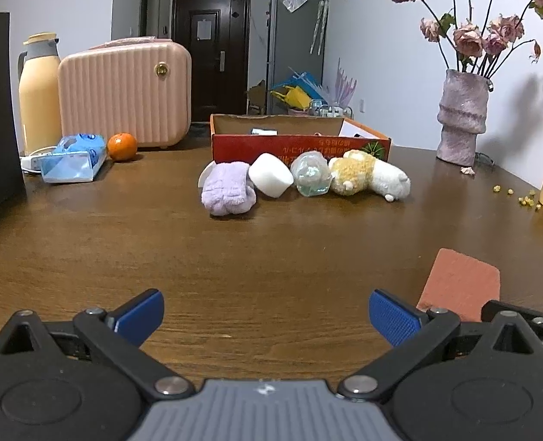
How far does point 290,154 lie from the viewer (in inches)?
21.36

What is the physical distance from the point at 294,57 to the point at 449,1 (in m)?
2.186

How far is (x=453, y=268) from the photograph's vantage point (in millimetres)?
264

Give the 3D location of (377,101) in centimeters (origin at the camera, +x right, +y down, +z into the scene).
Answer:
(63.6, -70.8, 177.4)

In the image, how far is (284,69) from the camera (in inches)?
116.78

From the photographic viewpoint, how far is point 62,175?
47.4 cm

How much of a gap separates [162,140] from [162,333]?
527 mm

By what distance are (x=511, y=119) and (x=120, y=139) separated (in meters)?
1.023

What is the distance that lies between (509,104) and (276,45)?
262.3cm

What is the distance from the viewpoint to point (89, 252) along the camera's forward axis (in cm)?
31.3

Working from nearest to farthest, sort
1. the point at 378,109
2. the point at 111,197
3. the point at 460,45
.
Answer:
1. the point at 111,197
2. the point at 460,45
3. the point at 378,109

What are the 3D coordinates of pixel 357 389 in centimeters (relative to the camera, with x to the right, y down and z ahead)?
(1.8, 3.5, 5.9)

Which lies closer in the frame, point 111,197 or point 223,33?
point 111,197

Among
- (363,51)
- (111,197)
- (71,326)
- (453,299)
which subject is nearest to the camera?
(71,326)

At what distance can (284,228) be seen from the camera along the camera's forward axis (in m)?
0.387

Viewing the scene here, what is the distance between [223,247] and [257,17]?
491.2 centimetres

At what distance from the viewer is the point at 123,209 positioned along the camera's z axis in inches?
16.12

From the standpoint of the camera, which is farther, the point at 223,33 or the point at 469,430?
the point at 223,33

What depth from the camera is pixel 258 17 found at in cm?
416.8

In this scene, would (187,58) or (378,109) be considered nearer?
(187,58)

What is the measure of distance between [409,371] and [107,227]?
15.05 inches

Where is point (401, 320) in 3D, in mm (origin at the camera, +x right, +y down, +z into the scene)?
(48, 37, 108)

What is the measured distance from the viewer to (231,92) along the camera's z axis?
4.708m
